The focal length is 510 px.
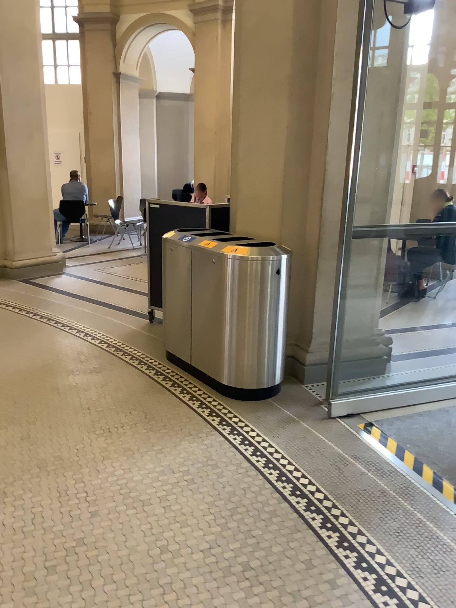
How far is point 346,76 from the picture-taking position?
2.88 m

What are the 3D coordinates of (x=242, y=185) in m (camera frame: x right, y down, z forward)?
(0.10, -0.91, 3.95)

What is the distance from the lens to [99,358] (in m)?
4.00

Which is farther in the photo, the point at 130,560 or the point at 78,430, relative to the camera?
the point at 78,430

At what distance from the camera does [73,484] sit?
8.03 feet

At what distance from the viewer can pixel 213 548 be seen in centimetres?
206

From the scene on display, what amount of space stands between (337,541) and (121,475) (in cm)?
109

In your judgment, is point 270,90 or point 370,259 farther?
point 370,259

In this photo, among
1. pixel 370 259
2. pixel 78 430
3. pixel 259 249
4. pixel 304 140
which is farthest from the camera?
pixel 370 259

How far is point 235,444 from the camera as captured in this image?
2.84m

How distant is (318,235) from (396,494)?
1.77m

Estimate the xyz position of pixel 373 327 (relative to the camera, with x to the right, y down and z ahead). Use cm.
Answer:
(114, 20, 399)

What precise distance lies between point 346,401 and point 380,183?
5.04 ft

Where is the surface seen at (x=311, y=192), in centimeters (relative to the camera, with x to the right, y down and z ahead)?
(57, -76, 351)

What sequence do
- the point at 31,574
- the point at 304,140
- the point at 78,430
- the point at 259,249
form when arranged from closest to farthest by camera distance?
1. the point at 31,574
2. the point at 78,430
3. the point at 259,249
4. the point at 304,140

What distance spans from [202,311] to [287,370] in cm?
82

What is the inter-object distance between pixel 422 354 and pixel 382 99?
2.09m

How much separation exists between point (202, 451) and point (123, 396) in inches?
33.5

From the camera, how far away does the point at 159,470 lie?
258 centimetres

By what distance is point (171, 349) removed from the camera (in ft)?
13.0

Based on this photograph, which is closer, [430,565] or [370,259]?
[430,565]

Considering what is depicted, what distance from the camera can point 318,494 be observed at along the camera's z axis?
2416 millimetres

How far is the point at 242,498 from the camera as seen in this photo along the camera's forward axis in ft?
7.79
